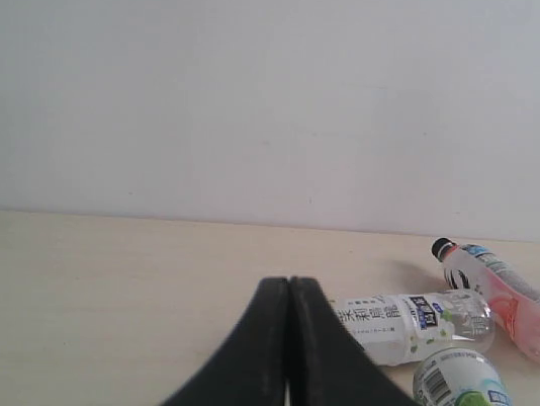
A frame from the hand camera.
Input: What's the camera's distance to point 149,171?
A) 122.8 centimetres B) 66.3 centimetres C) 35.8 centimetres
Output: B
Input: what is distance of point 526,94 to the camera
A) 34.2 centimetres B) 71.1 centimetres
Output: B
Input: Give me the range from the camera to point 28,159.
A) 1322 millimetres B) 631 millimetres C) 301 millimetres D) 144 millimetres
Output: B
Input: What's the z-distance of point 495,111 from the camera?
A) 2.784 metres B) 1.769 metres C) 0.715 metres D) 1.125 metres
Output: C
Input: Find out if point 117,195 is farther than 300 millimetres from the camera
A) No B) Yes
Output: B
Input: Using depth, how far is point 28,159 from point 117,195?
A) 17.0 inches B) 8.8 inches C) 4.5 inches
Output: C
